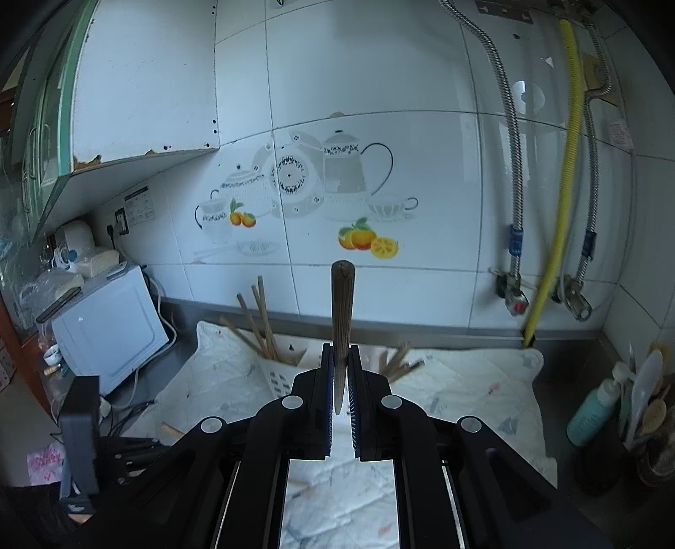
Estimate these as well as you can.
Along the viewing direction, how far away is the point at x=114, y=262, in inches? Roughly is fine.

I'd estimate 23 in.

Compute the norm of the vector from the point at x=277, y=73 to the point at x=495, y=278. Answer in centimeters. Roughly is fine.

Close to 51 cm.

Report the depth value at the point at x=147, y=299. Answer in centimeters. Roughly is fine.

It's about 57 cm away.

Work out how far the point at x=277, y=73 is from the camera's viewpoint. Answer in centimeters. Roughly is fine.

32 cm from the camera.

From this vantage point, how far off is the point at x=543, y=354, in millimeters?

Maybe 359 mm.

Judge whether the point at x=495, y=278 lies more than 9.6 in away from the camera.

yes

